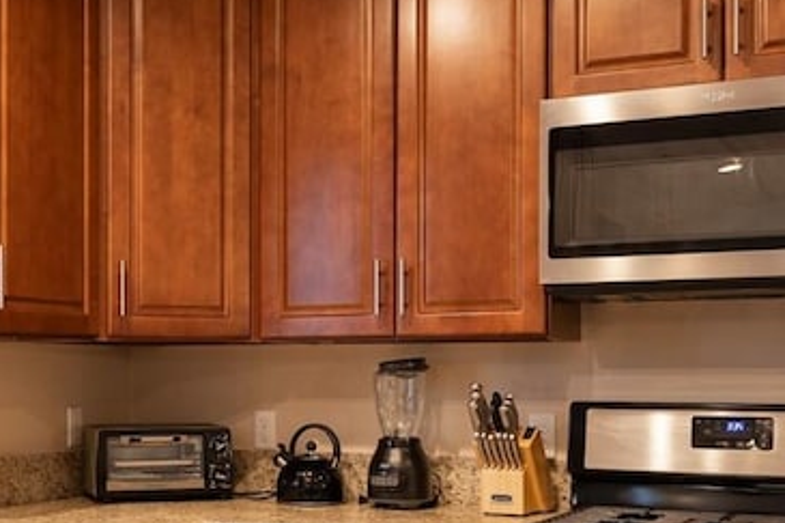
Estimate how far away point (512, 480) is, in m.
2.850
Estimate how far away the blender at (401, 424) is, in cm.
299.0
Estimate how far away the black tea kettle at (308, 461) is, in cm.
310.7
